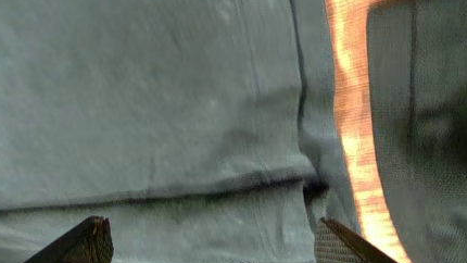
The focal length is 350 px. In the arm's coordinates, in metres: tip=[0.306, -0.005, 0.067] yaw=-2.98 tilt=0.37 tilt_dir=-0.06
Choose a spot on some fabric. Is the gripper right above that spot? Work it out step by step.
Fabric: pixel (466, 47)
Spot straight below the gripper: (272, 127)
Gap right in the image ≈ 0.064 m
Gap up in the image ≈ 0.044 m
Image right, in the arm's axes = (cos(yaw), sin(yaw)) = (cos(-2.98), sin(-2.98)) = (-0.987, -0.161)
Image up, in the arm's axes = (-sin(yaw), cos(yaw)) = (0.161, -0.987)
Move = gap right × image right + gap up × image up = 0.064 × (-0.987, -0.161) + 0.044 × (0.161, -0.987) = (-0.056, -0.054) m
New position = tip + move = (0.306, -0.005) + (-0.056, -0.054) = (0.250, -0.059) m
Length of the move = √((-0.056)² + (-0.054)²) = 0.078 m
Lined up (within 0.02 m)? 0.078 ≥ 0.02, so no
